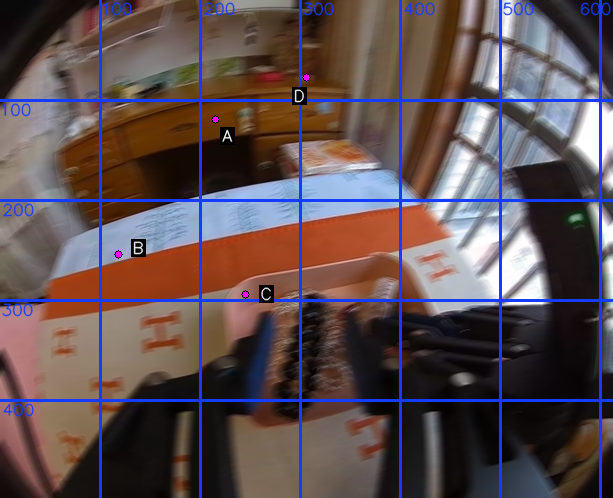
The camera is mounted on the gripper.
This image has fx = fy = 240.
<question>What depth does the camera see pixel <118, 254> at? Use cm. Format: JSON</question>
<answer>{"value_cm": 26.3}</answer>
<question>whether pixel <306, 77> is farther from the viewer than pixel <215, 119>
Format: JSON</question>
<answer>{"value": true}</answer>
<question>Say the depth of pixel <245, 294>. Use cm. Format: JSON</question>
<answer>{"value_cm": 20.7}</answer>
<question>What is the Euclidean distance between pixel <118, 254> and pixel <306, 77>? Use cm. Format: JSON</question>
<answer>{"value_cm": 94.4}</answer>
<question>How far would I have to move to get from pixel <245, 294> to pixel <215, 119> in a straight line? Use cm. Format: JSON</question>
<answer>{"value_cm": 71.9}</answer>
